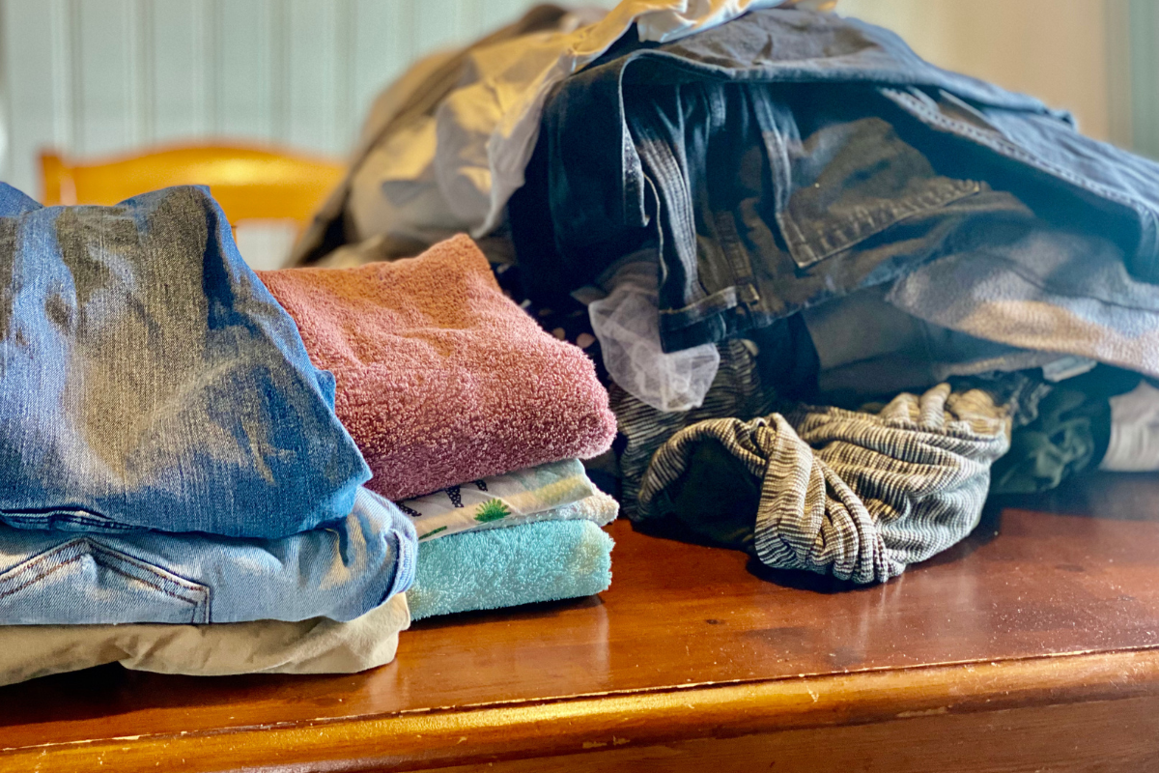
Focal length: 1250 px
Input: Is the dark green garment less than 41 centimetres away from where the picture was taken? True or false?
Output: false
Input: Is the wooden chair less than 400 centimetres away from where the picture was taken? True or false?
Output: true
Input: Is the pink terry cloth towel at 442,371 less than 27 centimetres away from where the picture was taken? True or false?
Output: false
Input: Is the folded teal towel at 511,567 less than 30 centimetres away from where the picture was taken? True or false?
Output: false
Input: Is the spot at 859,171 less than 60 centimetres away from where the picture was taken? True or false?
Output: false
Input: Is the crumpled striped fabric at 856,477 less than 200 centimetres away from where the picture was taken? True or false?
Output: true
